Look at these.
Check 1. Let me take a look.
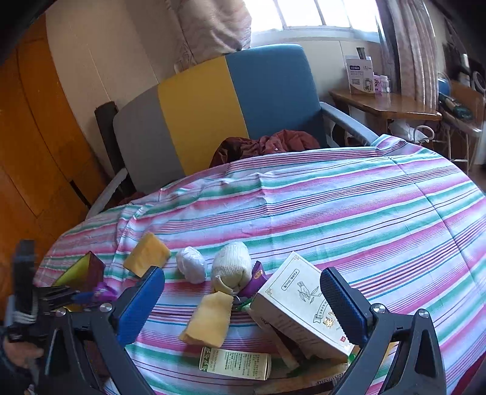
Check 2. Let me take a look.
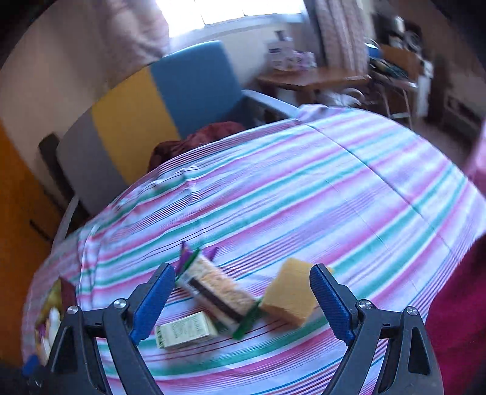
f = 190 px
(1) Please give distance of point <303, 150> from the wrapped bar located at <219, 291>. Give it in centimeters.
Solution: I get 31.9 cm.
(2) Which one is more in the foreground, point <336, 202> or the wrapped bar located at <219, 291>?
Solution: That would be the wrapped bar located at <219, 291>.
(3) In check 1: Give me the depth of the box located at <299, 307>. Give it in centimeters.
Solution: It's about 12.5 cm away.
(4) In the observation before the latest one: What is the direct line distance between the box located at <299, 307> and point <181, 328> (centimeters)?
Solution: Estimated: 17.5 cm.
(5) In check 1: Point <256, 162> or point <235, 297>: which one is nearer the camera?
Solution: I'd say point <235, 297>.
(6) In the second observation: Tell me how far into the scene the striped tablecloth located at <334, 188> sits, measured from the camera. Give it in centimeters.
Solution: The striped tablecloth located at <334, 188> sits about 28.2 cm away.
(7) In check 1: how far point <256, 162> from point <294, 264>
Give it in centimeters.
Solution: Approximately 31.8 cm.
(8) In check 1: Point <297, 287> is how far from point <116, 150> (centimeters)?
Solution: Best guess: 128.5 cm.
